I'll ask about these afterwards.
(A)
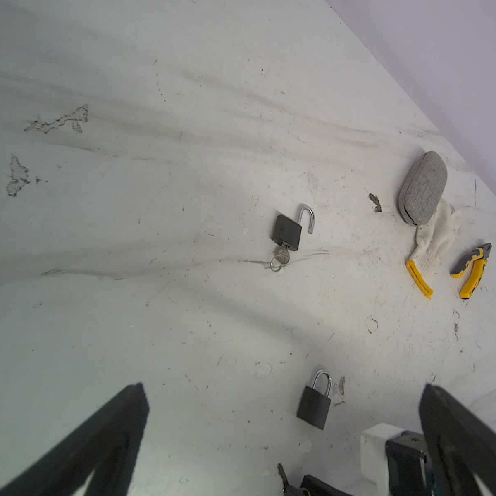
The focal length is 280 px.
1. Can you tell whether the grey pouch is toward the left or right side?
right
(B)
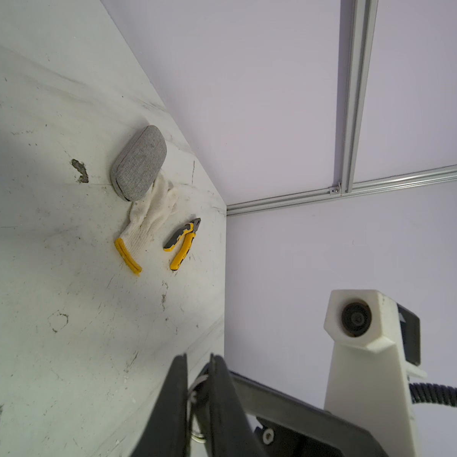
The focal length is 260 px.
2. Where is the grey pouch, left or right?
left
